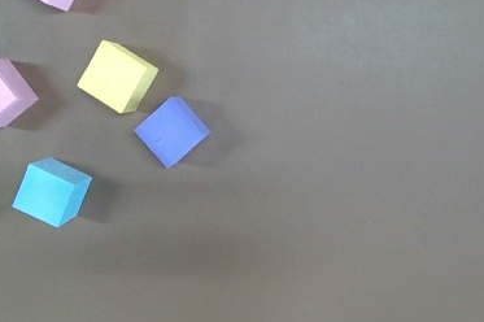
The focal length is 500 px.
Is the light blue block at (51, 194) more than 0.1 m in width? No
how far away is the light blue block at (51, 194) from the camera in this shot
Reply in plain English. I'd estimate 0.604 m.
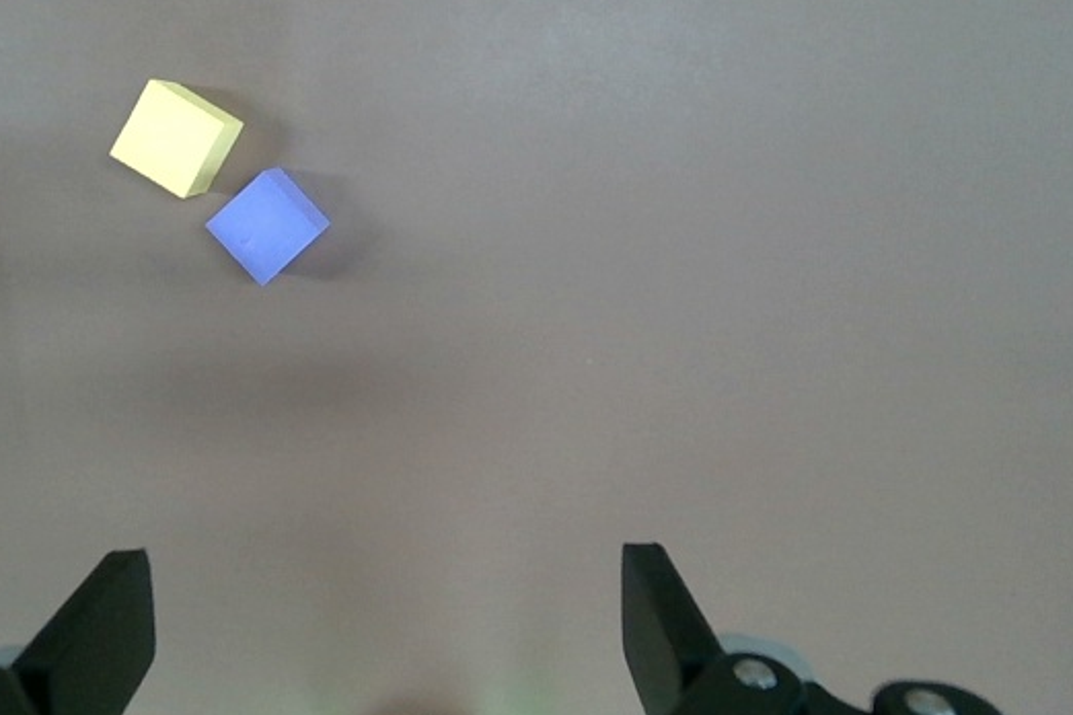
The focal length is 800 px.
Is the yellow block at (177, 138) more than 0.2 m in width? No
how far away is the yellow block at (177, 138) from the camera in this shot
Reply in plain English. I'd estimate 0.558 m.
